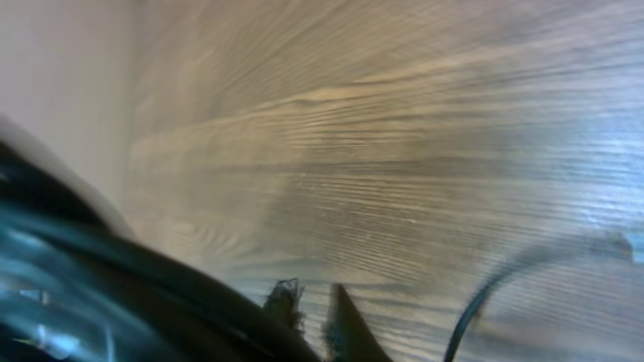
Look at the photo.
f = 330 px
> How far back from the lens is the surface at x=271, y=96? In inches, please. Round it. Tell me briefly.
About 15 inches from the camera.
> What's farther from the viewpoint: the surface at x=130, y=38 or the surface at x=539, y=220? Tell me briefly.
My answer is the surface at x=130, y=38.
> Need the farther of the surface at x=430, y=234 and the surface at x=528, y=296 from the camera. Tell me briefly.
Looks like the surface at x=430, y=234.
> How far away does the surface at x=17, y=62 sit from the point where this was shot? In inches, please. Round it. Tell me briefly.
The surface at x=17, y=62 sits about 27 inches away.
> How far back from the lens is the surface at x=96, y=64? In inches, please. Round it. Tell me briefly.
Its depth is about 31 inches.
